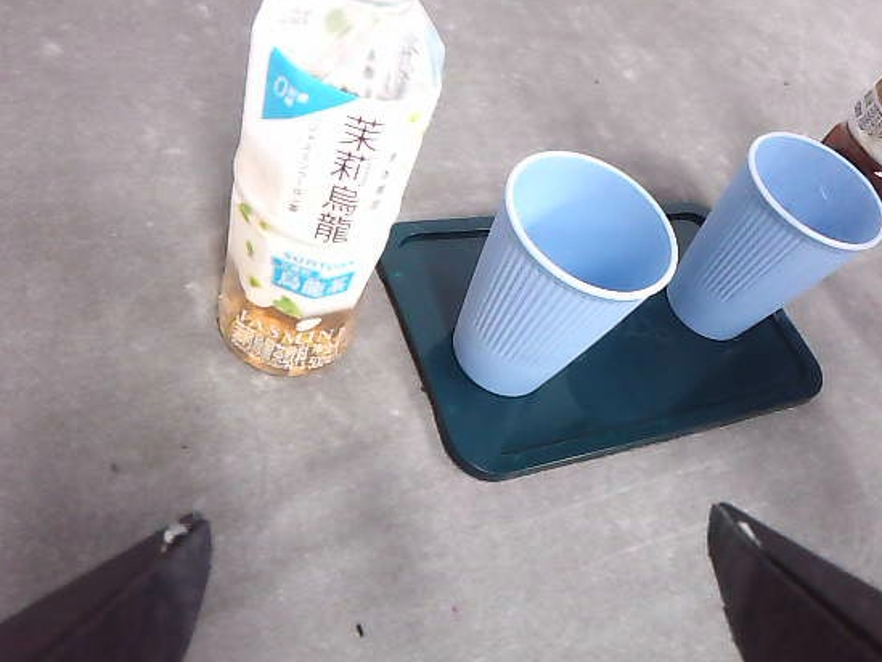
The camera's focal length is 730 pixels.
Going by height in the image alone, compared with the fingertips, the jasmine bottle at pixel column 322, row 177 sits higher.
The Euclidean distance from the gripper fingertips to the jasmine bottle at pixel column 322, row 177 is 16.3 cm.
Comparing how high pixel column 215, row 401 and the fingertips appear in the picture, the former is higher.
